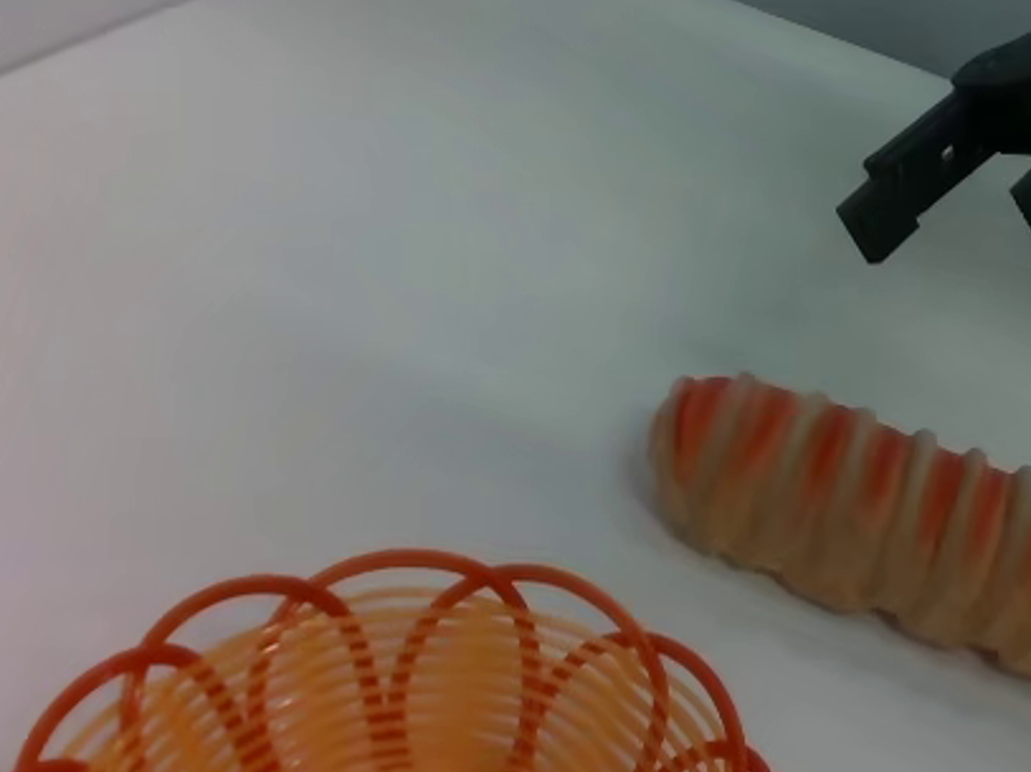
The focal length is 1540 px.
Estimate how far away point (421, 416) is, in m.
0.43
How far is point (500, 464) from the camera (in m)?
0.42
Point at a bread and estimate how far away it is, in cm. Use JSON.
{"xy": [898, 525], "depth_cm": 40.1}
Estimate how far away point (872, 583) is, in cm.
40.3
